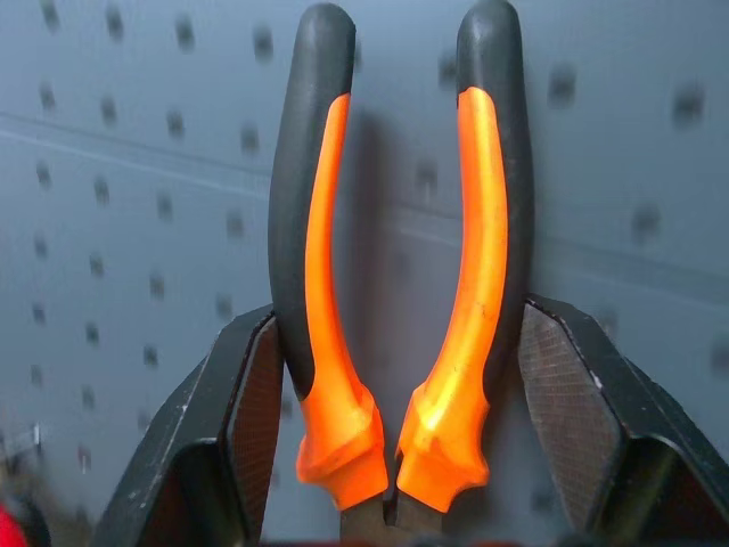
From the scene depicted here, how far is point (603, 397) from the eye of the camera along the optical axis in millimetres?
66

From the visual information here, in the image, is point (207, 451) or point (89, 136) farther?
point (89, 136)

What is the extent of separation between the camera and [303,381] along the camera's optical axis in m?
0.091

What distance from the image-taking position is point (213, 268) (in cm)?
12.6

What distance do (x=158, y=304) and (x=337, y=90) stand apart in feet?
0.278

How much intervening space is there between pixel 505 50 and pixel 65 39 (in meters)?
0.129

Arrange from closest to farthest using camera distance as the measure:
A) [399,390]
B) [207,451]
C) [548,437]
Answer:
[207,451]
[548,437]
[399,390]

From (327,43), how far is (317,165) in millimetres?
24

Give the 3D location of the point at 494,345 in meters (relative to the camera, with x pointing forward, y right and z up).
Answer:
(0.090, 0.027, -0.015)

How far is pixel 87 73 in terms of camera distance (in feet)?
0.436

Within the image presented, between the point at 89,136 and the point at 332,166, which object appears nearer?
the point at 332,166

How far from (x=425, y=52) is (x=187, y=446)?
0.317 ft

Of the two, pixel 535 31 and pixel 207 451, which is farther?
pixel 535 31

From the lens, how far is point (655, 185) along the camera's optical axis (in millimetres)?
96

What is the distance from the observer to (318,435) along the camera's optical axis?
9.2 cm

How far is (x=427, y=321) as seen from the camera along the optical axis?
0.113m

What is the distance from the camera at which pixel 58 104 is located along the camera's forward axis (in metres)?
0.137

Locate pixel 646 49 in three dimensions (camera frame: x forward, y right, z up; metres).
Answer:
(0.094, 0.061, 0.047)

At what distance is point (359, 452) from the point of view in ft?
0.301

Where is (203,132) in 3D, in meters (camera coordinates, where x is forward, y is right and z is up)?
(0.123, -0.043, 0.039)

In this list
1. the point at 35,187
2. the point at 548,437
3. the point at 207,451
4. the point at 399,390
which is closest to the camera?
the point at 207,451

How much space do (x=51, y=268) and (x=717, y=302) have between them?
18.5 cm

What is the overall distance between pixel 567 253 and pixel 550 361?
32 millimetres
